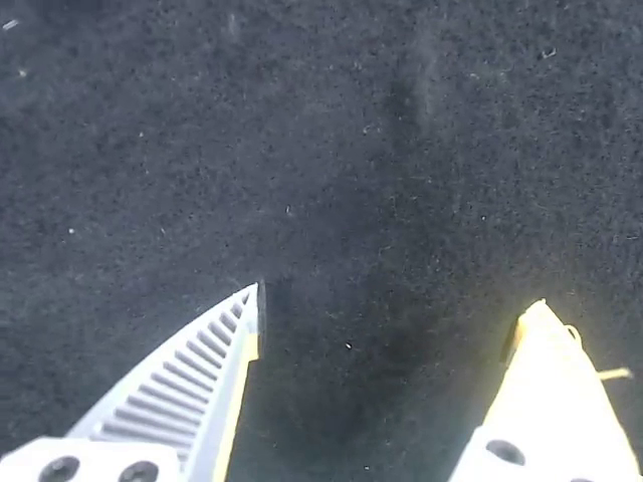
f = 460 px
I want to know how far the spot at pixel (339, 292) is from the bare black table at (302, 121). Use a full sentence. Between the spot at pixel (339, 292) and the bare black table at (302, 121), the distance is 2.1 inches.
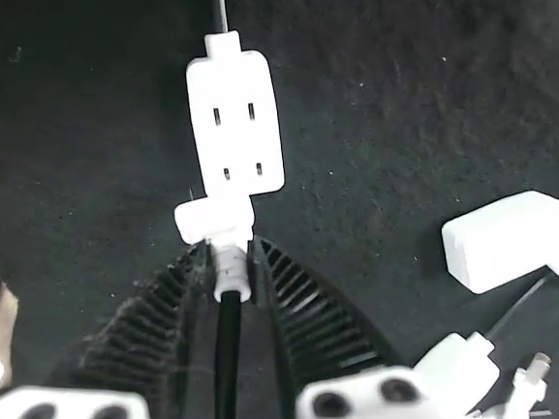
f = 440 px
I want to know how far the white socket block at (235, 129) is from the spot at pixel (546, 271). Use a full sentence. Between the white socket block at (235, 129) and the spot at pixel (546, 271), the distance is 7.0 inches.
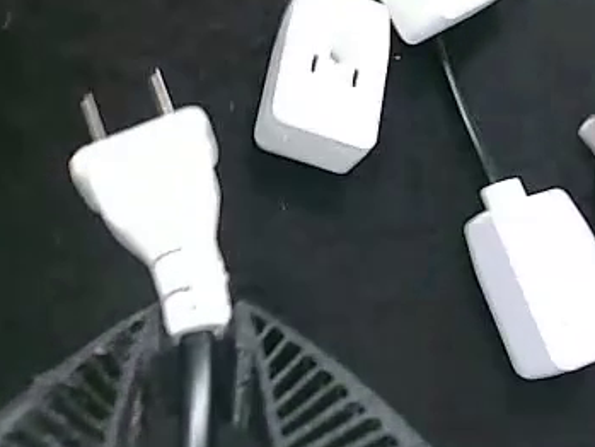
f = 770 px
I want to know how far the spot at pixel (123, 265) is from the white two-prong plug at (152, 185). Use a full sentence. Between the spot at pixel (123, 265) and the white two-prong plug at (152, 185), the distance is 2.9 inches.
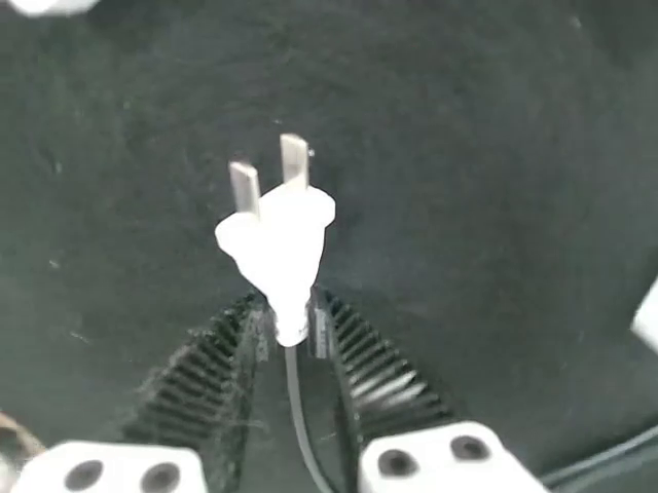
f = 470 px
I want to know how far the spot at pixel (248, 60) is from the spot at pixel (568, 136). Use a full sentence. Between the spot at pixel (248, 60) and the spot at pixel (568, 136), the distance is 2.9 inches.
